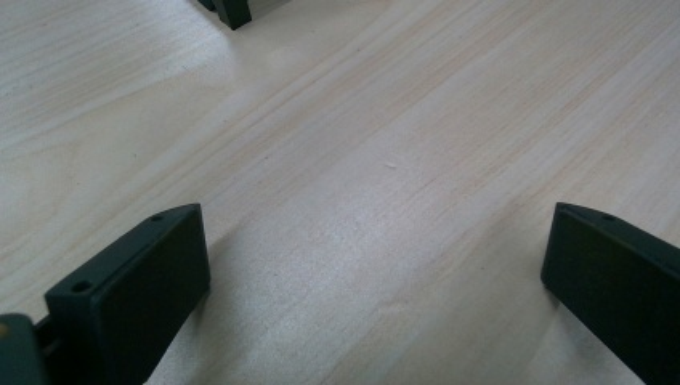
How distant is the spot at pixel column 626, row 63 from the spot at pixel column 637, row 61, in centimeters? Roughly 0.6 centimeters.
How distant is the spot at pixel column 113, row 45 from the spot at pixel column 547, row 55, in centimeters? Roughly 23.1 centimeters.
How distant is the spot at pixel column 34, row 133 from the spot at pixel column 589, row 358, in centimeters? Roughly 23.8 centimeters.
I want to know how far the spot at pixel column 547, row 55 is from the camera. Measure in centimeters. Roughly 17.8 centimeters.
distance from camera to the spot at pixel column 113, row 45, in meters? Roughly 0.188 meters.
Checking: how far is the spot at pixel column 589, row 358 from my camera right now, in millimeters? Roughly 100 millimeters.
